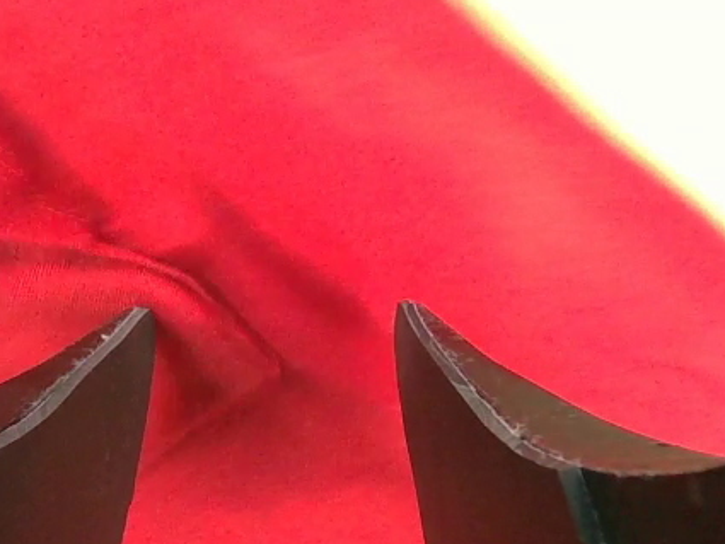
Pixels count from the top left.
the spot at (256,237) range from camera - 0.17 metres
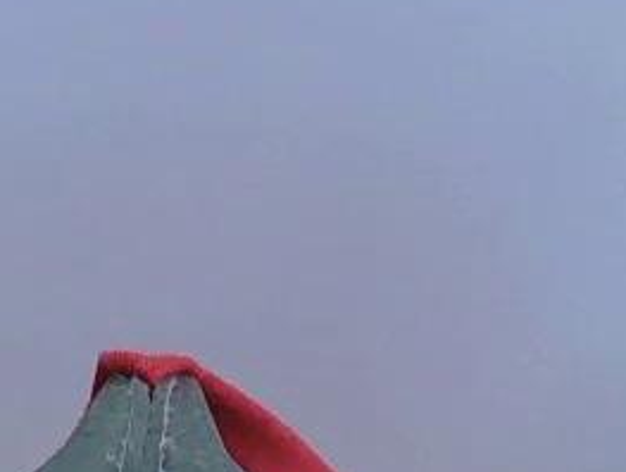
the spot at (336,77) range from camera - 0.70 metres
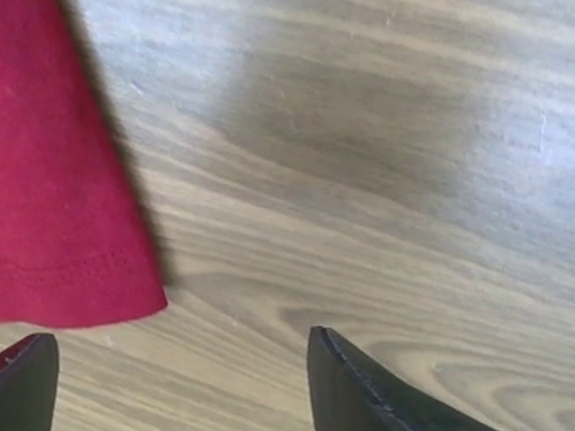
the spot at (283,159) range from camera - 0.18 metres
